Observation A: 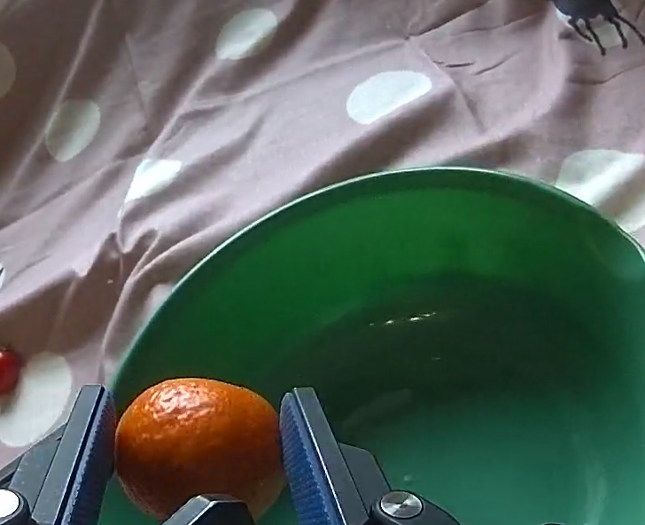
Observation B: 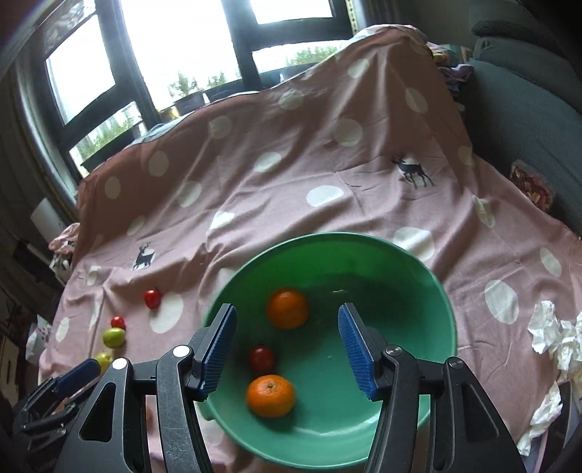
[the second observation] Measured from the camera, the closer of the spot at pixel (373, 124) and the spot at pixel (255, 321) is the spot at pixel (255, 321).
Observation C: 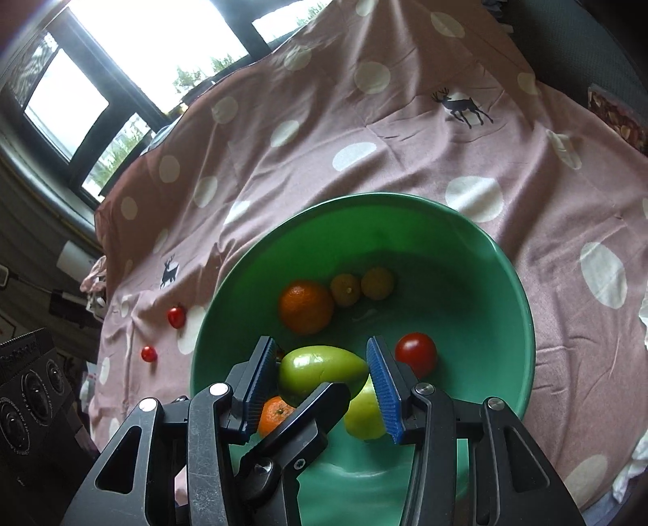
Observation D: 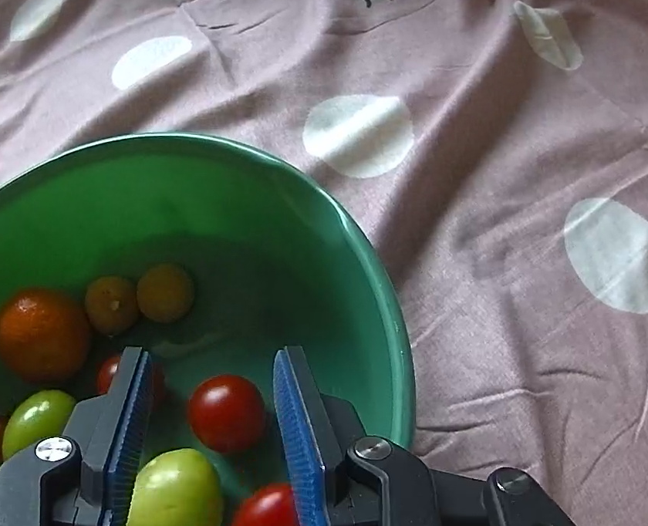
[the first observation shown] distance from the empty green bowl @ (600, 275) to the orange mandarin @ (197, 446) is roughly 15 centimetres
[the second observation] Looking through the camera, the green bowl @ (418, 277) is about 17 centimetres away.
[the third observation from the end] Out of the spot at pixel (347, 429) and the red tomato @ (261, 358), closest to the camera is the spot at pixel (347, 429).
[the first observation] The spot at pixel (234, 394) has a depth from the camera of 12 centimetres.
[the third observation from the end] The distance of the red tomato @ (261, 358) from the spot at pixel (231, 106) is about 58 centimetres.
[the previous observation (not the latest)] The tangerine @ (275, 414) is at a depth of 15 centimetres.
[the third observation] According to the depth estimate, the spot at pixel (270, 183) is 37 centimetres from the camera.
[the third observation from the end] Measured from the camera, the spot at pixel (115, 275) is 34 centimetres away.
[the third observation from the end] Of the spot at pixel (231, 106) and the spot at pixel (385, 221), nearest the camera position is the spot at pixel (385, 221).
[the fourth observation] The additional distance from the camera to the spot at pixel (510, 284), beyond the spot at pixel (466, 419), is 3 centimetres.
